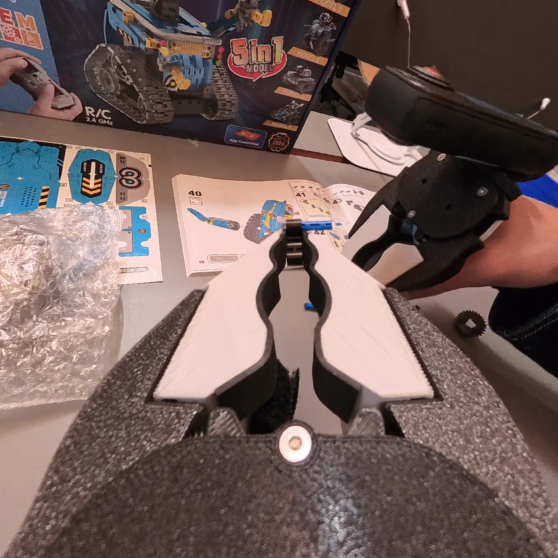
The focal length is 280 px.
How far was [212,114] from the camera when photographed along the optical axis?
0.324 metres

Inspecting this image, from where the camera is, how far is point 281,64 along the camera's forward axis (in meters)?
0.291

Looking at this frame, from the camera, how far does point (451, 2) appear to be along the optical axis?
0.311 metres

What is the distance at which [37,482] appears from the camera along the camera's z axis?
0.148m

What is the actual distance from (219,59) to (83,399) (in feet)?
1.015

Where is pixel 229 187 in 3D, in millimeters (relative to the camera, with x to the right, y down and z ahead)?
(-53, -104, 315)

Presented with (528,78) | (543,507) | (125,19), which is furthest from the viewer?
(528,78)

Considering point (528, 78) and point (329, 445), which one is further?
point (528, 78)

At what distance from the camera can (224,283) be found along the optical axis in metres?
0.099

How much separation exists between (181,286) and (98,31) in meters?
0.229

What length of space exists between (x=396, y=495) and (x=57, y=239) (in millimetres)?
202

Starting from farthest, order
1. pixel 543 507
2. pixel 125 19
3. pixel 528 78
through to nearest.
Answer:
pixel 528 78 → pixel 125 19 → pixel 543 507

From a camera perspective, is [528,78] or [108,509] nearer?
[108,509]

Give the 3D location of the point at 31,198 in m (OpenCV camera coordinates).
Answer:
(-0.193, -0.065, 0.234)

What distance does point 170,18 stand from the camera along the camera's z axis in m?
0.239

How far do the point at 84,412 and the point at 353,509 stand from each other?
5.7 cm

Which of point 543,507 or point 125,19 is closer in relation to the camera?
point 543,507

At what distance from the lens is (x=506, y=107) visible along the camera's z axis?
39.3 cm

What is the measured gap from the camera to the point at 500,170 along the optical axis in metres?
0.148

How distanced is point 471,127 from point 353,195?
251 mm

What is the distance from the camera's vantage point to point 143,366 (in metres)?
0.074

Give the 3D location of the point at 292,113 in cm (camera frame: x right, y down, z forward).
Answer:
(1.8, -21.2, 34.7)
